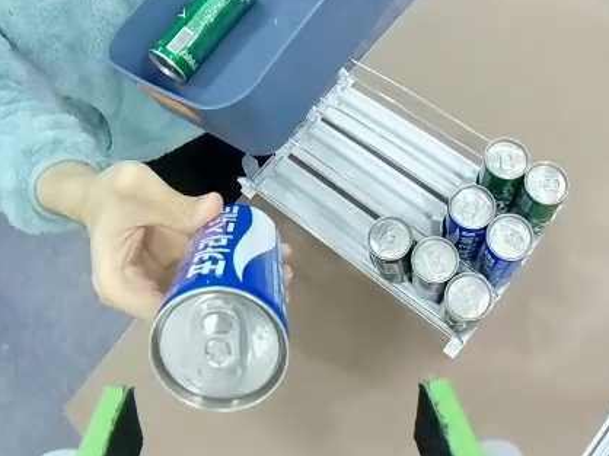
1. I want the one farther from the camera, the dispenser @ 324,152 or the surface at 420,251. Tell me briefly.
The dispenser @ 324,152, by depth.
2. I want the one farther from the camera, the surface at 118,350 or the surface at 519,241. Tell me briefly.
The surface at 118,350, by depth.
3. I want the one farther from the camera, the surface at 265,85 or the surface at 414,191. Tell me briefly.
The surface at 414,191, by depth.
